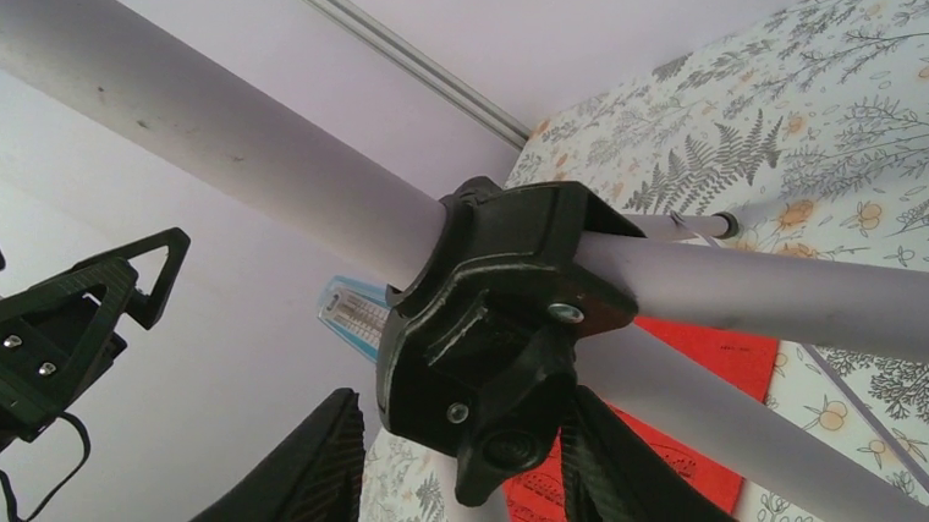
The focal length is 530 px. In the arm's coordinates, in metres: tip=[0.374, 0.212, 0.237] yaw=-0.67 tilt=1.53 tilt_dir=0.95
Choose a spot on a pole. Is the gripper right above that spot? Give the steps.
Pole: at (879, 311)
Where the gripper would land: (466, 419)
Offset right in the image ≈ 0.059 m
Offset up in the image ≈ -0.004 m
Image right, in the arm's axes = (cos(yaw), sin(yaw)) = (cos(-0.67), sin(-0.67)) = (0.784, -0.621)
Image up, in the arm's axes = (-sin(yaw), cos(yaw)) = (0.621, 0.784)
Move = offset right · image right + offset up · image up = 0.059 · (0.784, -0.621) + (-0.004) · (0.621, 0.784) = (0.044, -0.040) m
New position = tip + move = (0.374, 0.212) + (0.044, -0.040) = (0.418, 0.172) m
Length of the move = √(0.044² + (-0.040)²) = 0.059 m
Lined up (within 0.02 m)? 0.059 ≥ 0.02, so no
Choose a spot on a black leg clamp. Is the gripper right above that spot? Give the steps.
Black leg clamp: at (501, 302)
Where the gripper would land: (466, 419)
Offset right in the image ≈ 0.021 m
Offset up in the image ≈ 0.006 m
Image right, in the arm's axes = (cos(yaw), sin(yaw)) = (cos(-0.67), sin(-0.67)) = (0.784, -0.621)
Image up, in the arm's axes = (-sin(yaw), cos(yaw)) = (0.621, 0.784)
Move = offset right · image right + offset up · image up = 0.021 · (0.784, -0.621) + 0.006 · (0.621, 0.784) = (0.020, -0.008) m
New position = tip + move = (0.374, 0.212) + (0.020, -0.008) = (0.394, 0.204) m
Length of the move = √(0.020² + (-0.008)²) = 0.022 m
Lined up (within 0.02 m)? 0.022 ≥ 0.02, so no
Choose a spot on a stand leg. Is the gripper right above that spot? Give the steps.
Stand leg: at (631, 368)
Where the gripper would land: (466, 419)
Offset right in the image ≈ 0.016 m
Offset up in the image ≈ 0.024 m
Image right, in the arm's axes = (cos(yaw), sin(yaw)) = (cos(-0.67), sin(-0.67)) = (0.784, -0.621)
Image up, in the arm's axes = (-sin(yaw), cos(yaw)) = (0.621, 0.784)
Move = offset right · image right + offset up · image up = 0.016 · (0.784, -0.621) + 0.024 · (0.621, 0.784) = (0.027, 0.009) m
New position = tip + move = (0.374, 0.212) + (0.027, 0.009) = (0.401, 0.221) m
Length of the move = √(0.027² + 0.009²) = 0.028 m
Lined up (within 0.02 m)? 0.028 ≥ 0.02, so no
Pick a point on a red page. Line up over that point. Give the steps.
Red page: at (736, 356)
Where the gripper would land: (466, 419)
Offset right in the image ≈ -0.016 m, ignoring height (the point only appears right of the landing spot because of the viewpoint)
Offset up in the image ≈ 0.180 m
Image right, in the arm's axes = (cos(yaw), sin(yaw)) = (cos(-0.67), sin(-0.67)) = (0.784, -0.621)
Image up, in the arm's axes = (-sin(yaw), cos(yaw)) = (0.621, 0.784)
Move = offset right · image right + offset up · image up = -0.016 · (0.784, -0.621) + 0.180 · (0.621, 0.784) = (0.099, 0.151) m
New position = tip + move = (0.374, 0.212) + (0.099, 0.151) = (0.473, 0.363) m
Length of the move = √(0.099² + 0.151²) = 0.181 m
Lined up before the move (within 0.02 m)? 0.181 ≥ 0.02, so no
